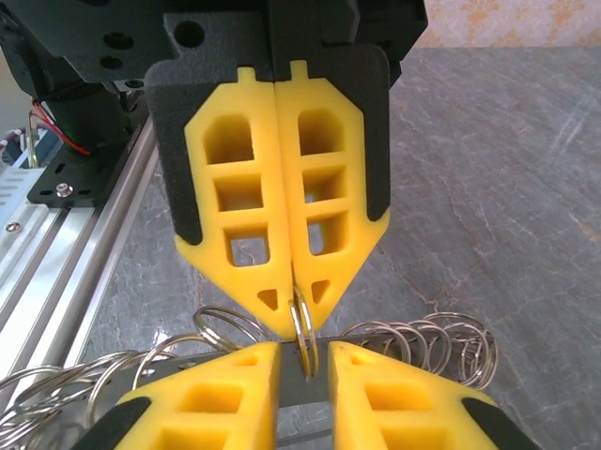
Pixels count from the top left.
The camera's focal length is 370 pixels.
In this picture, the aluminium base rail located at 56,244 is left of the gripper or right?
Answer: left
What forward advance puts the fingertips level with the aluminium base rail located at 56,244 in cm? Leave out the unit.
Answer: 19.9
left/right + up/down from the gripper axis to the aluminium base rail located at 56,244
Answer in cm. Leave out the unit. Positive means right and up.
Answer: [-20.9, -7.9]
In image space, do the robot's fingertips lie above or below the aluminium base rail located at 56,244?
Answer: below
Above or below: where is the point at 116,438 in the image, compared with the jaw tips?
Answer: below
